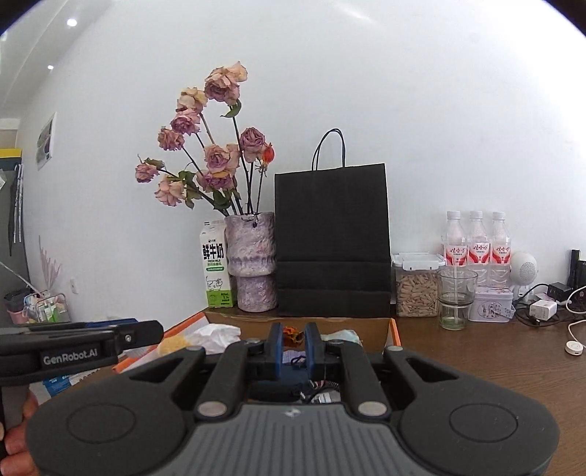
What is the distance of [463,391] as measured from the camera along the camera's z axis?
0.180 feet

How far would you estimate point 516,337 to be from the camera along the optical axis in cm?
37.2

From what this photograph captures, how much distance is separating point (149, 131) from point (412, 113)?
2.846 feet

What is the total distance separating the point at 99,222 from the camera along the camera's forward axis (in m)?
1.00

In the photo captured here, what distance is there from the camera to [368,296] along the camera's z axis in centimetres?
56.0

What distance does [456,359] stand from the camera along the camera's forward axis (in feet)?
1.19

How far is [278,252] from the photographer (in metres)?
0.62

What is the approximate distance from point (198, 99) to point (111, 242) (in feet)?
2.62

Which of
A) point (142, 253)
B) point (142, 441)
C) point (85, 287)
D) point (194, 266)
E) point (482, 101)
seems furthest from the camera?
point (85, 287)

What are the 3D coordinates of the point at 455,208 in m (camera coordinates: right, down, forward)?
(0.388, -0.135, 0.560)

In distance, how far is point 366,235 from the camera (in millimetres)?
541

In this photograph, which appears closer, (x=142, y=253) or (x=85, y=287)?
(x=142, y=253)

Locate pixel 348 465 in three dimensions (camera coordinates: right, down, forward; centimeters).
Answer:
(1.0, 3.6, 3.8)

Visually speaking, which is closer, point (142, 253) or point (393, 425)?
point (393, 425)

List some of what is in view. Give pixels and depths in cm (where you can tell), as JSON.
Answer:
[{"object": "box", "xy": [394, 330], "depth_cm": 34.4}, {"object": "glass", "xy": [456, 297]}, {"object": "black paper bag", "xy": [332, 242], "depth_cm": 57.5}, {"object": "tin", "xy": [491, 304], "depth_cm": 45.1}, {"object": "milk carton", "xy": [216, 267], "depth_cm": 70.1}, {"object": "small orange-brown scrap", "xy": [293, 335]}]

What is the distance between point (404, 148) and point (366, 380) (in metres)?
0.64

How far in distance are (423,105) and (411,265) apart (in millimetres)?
402

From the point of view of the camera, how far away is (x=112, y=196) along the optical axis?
36.78 inches
